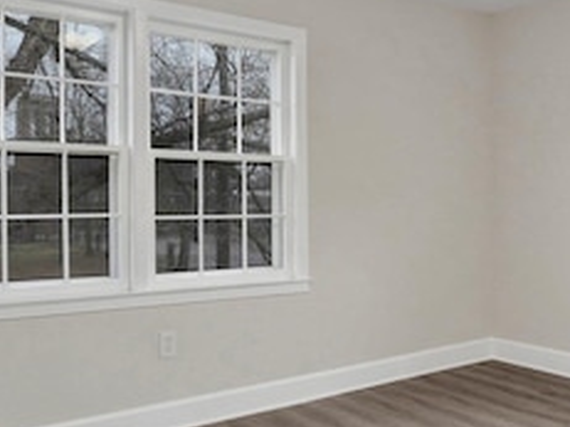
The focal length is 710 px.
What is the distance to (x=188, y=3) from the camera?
4181 millimetres

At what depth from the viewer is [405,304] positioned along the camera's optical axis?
16.1 ft

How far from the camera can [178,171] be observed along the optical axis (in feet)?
14.0

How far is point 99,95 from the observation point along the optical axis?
13.4 ft

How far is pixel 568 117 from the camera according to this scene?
465cm

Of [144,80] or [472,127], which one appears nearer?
[144,80]

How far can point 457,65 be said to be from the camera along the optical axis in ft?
17.0

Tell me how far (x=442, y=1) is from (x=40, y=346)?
11.2 feet

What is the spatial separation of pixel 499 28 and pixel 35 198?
345 centimetres

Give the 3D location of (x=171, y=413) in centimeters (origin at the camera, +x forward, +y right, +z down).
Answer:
(407, -57, 109)

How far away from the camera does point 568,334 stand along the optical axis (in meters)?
4.65

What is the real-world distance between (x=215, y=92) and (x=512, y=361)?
9.44 ft

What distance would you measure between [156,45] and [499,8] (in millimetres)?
2576

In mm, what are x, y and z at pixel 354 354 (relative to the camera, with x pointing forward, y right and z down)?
(4694, 485, 937)

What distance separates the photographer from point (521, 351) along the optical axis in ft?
16.5

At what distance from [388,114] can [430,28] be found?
0.78 metres

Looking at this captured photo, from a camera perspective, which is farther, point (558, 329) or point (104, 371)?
point (558, 329)

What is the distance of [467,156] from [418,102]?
62cm

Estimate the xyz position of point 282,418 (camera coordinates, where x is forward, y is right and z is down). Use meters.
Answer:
(4.15, 0.02, 1.18)

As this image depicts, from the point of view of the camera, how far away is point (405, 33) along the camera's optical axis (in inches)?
194
